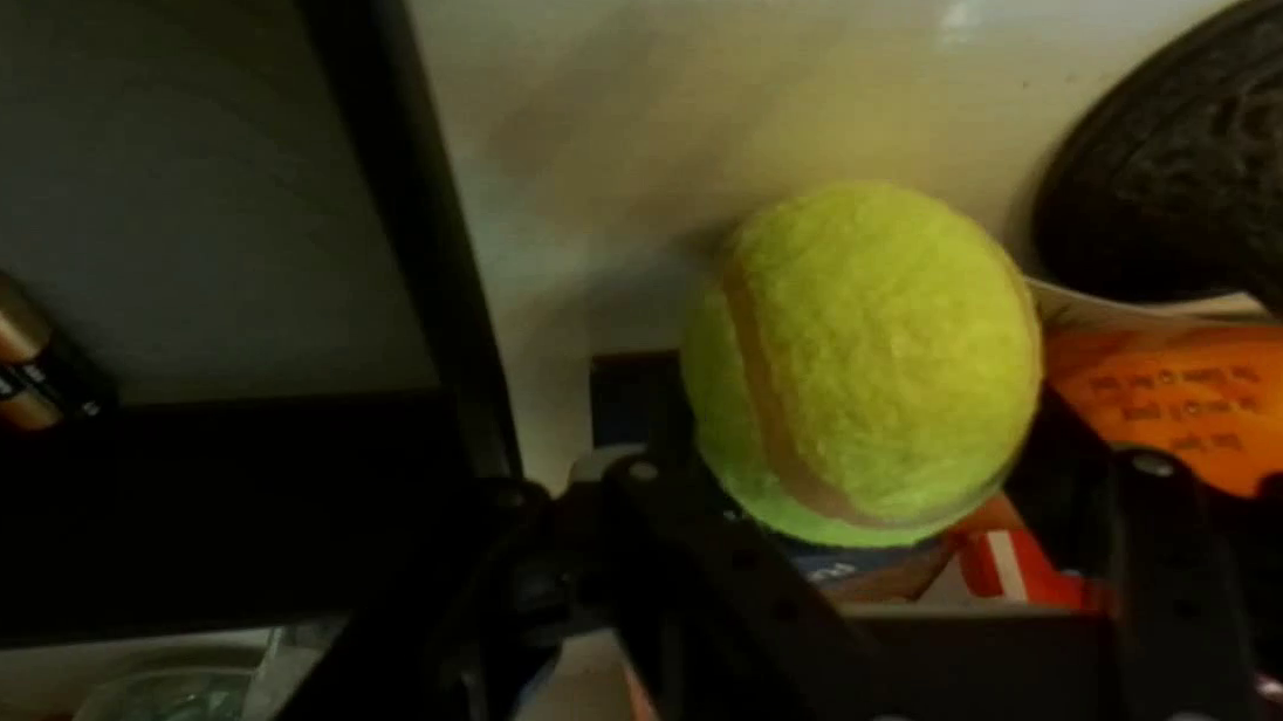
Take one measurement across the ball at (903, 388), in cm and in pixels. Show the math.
Real size ≈ 5.5 cm
Opposite edges: (707, 290), (1019, 446)
Size in the image = √((1019 − 707)² + (446 − 290)²) = 349 px
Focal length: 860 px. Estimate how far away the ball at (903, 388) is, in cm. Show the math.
Depth = focal length × real size / size in the image = 860 × 5.5 / 349 = 13.6 cm
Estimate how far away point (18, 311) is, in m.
0.154
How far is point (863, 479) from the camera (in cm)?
12.8
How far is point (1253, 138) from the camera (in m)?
0.140
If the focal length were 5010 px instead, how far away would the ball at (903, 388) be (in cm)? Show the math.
Depth = focal length × real size / size in the image = 5010 × 5.5 / 349 = 79.0 cm
